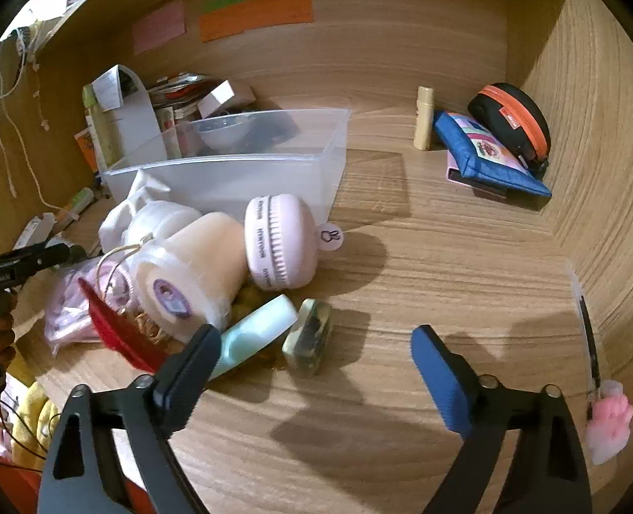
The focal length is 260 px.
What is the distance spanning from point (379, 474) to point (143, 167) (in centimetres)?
28.9

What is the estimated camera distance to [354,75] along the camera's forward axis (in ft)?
1.092

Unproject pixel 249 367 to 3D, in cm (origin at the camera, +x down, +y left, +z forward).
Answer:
(6.4, 3.8, 13.5)

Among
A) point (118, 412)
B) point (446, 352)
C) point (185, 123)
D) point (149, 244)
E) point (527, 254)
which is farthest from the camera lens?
point (185, 123)

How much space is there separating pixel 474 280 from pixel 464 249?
35 millimetres

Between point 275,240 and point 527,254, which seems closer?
point 275,240

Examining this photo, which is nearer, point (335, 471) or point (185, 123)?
point (335, 471)

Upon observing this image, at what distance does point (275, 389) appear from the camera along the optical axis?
125 mm

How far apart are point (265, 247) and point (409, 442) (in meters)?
0.129

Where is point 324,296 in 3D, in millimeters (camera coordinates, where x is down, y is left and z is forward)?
(26, -5, 171)

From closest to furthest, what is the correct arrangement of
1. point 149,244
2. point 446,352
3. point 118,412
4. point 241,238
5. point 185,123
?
point 118,412 → point 446,352 → point 149,244 → point 241,238 → point 185,123

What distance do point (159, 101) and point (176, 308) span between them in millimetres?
357

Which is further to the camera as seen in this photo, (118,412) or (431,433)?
(431,433)

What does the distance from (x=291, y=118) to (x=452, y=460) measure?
0.349 metres

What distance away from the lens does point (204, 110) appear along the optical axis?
339 mm

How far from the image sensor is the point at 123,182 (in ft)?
0.692

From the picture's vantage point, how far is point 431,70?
0.294 m

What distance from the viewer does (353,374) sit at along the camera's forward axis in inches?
5.09

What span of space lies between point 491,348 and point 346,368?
0.095 m

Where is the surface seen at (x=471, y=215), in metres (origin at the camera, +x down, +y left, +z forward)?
(-0.042, -0.158, 0.227)

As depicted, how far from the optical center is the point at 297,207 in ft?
0.477

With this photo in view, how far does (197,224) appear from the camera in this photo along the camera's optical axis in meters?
0.146

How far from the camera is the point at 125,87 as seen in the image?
258 mm
